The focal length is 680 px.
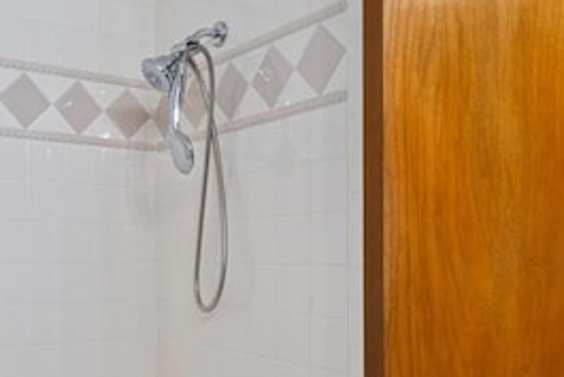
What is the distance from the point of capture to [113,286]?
1.88 m

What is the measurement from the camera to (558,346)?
121 centimetres

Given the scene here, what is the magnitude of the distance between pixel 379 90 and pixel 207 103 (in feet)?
2.94

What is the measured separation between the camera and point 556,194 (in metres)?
1.23

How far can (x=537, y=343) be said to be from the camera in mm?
1163

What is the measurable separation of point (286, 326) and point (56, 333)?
2.15 ft

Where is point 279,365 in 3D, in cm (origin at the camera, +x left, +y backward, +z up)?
(1, -155, -41)

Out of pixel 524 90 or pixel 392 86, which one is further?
pixel 524 90

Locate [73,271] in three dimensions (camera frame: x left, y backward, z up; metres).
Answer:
(0.57, -1.80, -0.23)

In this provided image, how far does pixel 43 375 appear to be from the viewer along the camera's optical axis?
1719 mm

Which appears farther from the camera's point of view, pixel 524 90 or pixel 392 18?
pixel 524 90

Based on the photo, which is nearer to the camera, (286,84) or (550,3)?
(550,3)

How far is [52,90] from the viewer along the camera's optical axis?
180cm

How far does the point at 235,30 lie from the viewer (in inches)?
69.0

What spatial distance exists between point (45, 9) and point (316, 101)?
82 centimetres

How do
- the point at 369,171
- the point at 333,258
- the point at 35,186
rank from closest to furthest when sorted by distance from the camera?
the point at 369,171
the point at 333,258
the point at 35,186

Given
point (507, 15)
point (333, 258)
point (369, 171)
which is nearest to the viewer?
point (369, 171)

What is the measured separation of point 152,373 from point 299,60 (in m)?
1.00

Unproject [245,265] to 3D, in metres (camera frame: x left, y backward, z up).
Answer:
(0.09, -1.67, -0.19)

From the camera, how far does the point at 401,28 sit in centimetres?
97

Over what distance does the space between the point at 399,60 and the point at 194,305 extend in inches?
41.5

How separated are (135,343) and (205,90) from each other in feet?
2.45

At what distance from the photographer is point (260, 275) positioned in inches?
63.9
